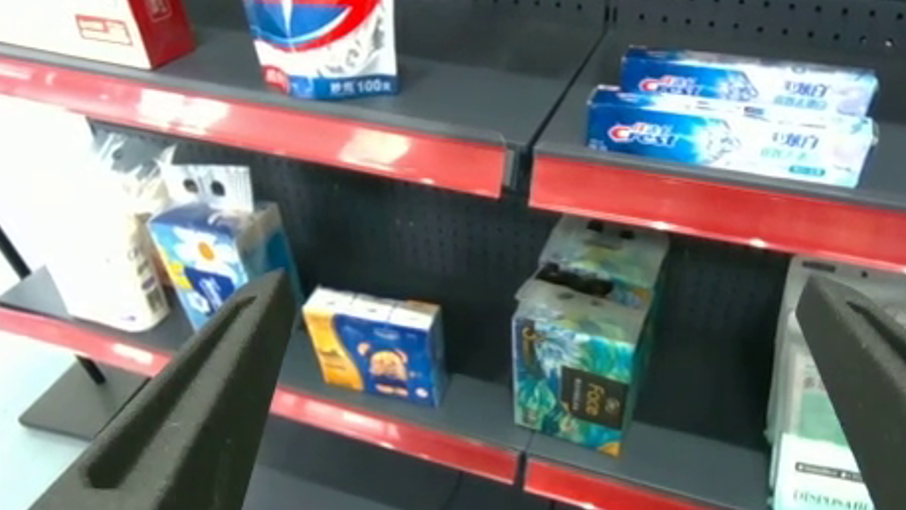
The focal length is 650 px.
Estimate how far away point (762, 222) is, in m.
0.465
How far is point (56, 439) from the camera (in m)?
1.308
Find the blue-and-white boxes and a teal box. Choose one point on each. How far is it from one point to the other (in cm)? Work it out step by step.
Blue-and-white boxes: pixel (728, 135), depth ≈ 46.6 cm
Teal box: pixel (576, 352), depth ≈ 66.9 cm
Offset across the image ≈ 18.8 cm
Depth offset = 66.9 − 46.6 = 20.3 cm
Total distance = √(offset across the image² + depth offset²) = √(18.8² + 20.3²) = 27.7 cm
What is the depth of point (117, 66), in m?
0.604
